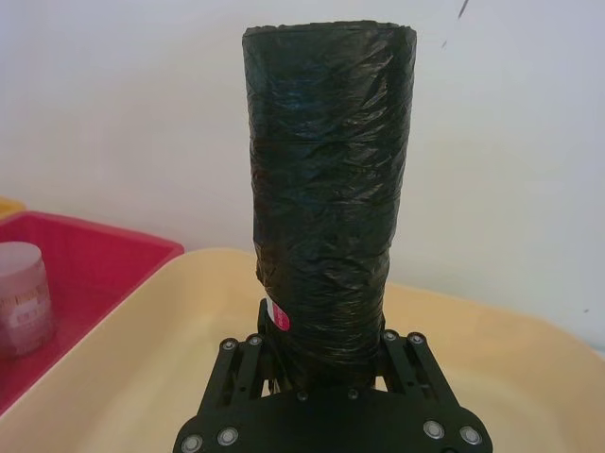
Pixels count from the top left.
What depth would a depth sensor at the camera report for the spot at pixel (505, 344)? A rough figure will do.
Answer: Its depth is about 337 mm.
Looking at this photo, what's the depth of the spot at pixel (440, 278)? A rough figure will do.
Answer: Close to 427 mm.
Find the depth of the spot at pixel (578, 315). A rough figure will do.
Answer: Depth: 419 mm.
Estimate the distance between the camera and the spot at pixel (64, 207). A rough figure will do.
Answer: Somewhere near 482 mm.
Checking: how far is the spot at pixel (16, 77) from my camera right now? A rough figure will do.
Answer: Roughly 421 mm.
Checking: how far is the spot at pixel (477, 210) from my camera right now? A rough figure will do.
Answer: Its depth is about 389 mm.
